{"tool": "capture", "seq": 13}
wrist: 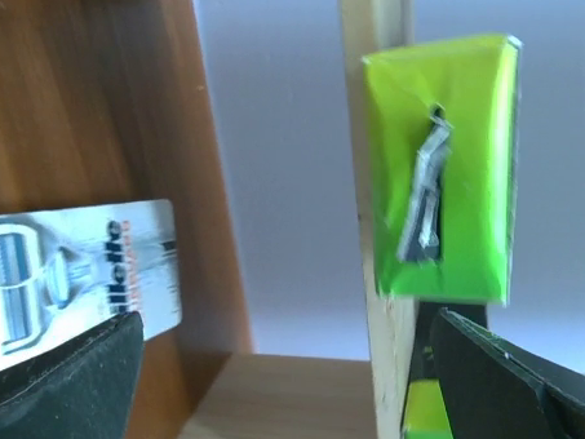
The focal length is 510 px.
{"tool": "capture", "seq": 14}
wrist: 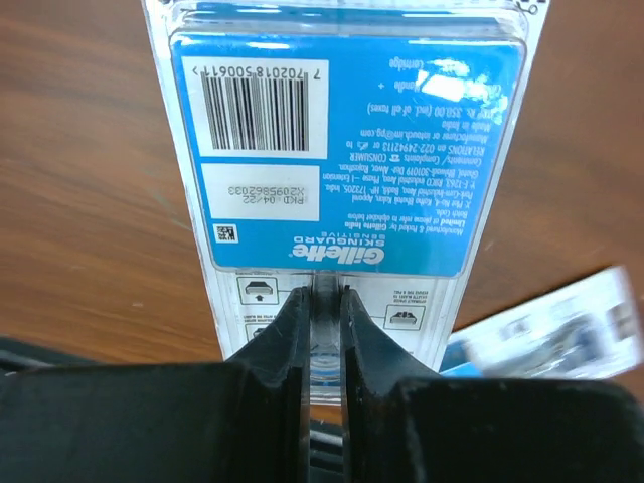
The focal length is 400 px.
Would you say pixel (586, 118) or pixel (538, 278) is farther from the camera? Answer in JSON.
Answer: {"result": "pixel (538, 278)"}
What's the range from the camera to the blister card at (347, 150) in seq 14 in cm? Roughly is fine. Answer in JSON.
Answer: {"result_cm": 10}
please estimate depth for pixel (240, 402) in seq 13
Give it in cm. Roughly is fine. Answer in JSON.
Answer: {"result_cm": 49}
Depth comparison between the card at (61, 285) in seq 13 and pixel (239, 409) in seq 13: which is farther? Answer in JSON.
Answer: {"result": "pixel (239, 409) in seq 13"}
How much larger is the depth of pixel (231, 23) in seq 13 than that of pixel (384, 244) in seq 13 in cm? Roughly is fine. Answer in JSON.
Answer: {"result_cm": 31}
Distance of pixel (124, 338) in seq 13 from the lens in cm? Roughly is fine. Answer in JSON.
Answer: {"result_cm": 13}
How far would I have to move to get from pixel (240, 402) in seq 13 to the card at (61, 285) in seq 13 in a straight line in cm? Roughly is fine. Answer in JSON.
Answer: {"result_cm": 25}
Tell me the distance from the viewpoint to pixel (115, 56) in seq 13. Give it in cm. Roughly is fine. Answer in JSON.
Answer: {"result_cm": 39}
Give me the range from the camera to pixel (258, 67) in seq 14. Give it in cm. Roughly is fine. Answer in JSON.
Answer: {"result_cm": 9}
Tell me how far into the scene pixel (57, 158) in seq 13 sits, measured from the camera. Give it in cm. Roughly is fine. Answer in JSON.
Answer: {"result_cm": 33}
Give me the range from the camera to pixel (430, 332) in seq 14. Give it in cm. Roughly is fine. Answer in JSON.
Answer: {"result_cm": 15}
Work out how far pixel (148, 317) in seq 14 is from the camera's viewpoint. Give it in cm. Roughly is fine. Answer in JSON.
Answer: {"result_cm": 30}
